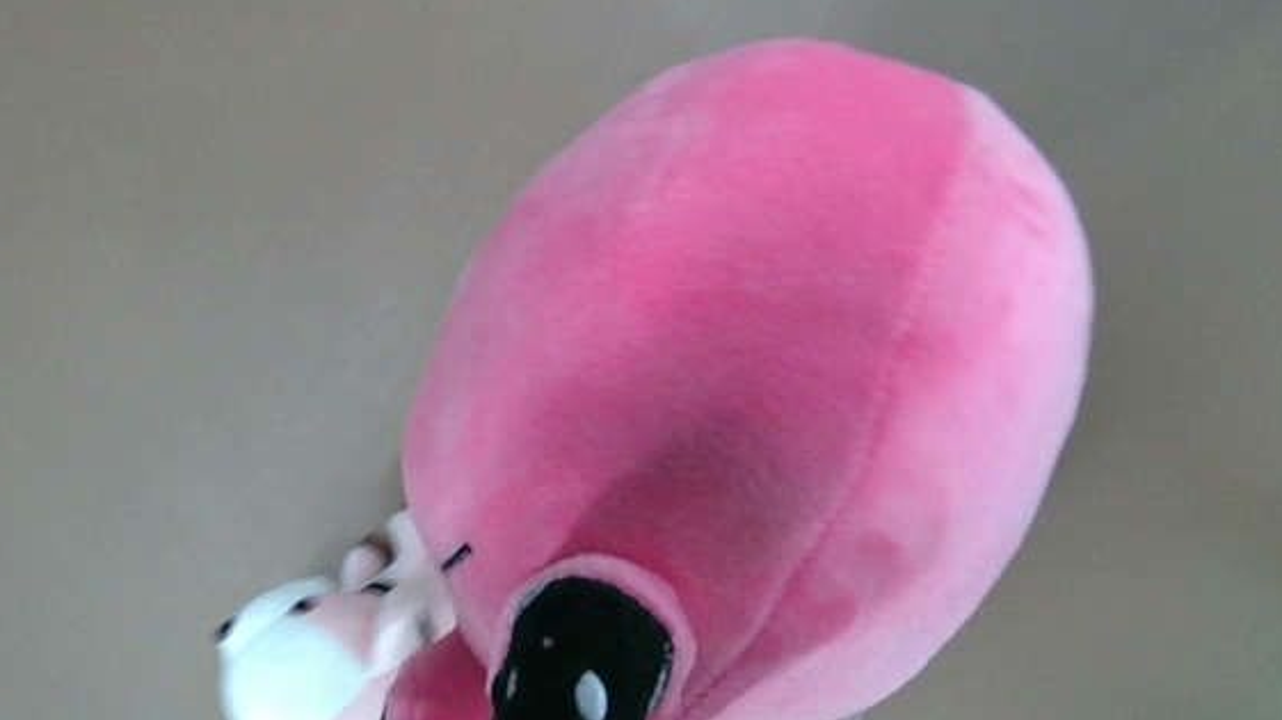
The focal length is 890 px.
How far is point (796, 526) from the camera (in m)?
0.154
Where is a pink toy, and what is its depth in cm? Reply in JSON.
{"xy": [743, 408], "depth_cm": 15.5}
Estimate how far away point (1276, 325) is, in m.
0.485
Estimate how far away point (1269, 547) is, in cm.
53.8
